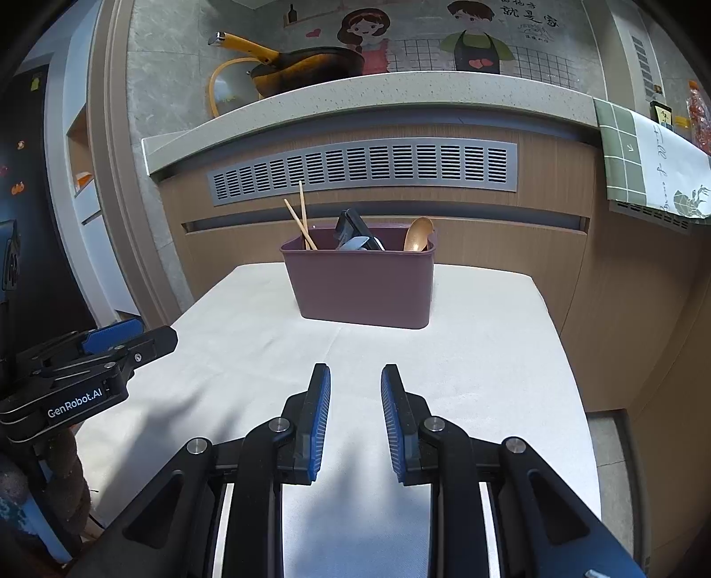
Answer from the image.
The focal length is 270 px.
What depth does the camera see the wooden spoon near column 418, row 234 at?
~32.9 cm
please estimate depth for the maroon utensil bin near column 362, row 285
~31.9 cm
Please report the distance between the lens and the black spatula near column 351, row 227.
~32.8 cm
